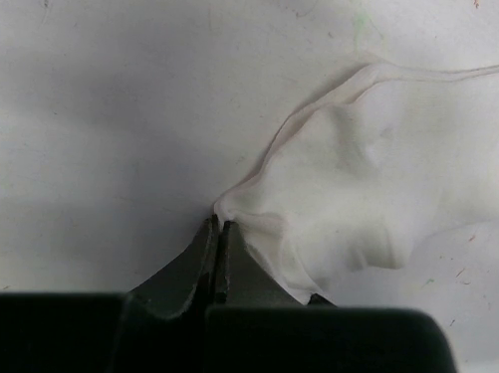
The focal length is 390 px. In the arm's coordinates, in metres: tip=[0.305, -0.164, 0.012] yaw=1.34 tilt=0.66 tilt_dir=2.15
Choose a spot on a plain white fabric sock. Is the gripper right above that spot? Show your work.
Plain white fabric sock: pixel (406, 155)
Spot straight below the gripper: (217, 223)
Error right in the image ≈ 0.096 m
Error up in the image ≈ 0.014 m
Image right, in the arm's axes = (cos(yaw), sin(yaw)) = (cos(1.34), sin(1.34)) = (0.229, 0.973)
Image up, in the arm's axes = (-sin(yaw), cos(yaw)) = (-0.973, 0.229)
Move = error right × image right + error up × image up = 0.096 × (0.229, 0.973) + 0.014 × (-0.973, 0.229) = (0.008, 0.097) m
Target = tip + move = (0.305, -0.164) + (0.008, 0.097) = (0.313, -0.067) m
Distance to move = √(0.008² + 0.097²) = 0.097 m
Lined up (within 0.02 m)? 0.097 ≥ 0.02, so no
